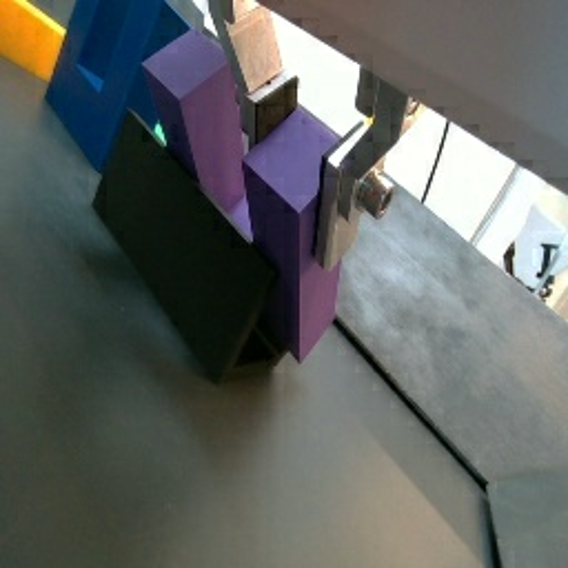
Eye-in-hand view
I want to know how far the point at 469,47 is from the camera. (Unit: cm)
6.1

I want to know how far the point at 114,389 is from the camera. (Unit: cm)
11.9

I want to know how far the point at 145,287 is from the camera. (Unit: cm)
18.1

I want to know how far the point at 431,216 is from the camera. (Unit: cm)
45.4

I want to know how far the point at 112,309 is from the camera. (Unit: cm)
15.0

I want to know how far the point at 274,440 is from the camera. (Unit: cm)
15.8

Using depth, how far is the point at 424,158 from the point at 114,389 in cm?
130.3

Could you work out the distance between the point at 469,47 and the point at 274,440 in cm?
13.4

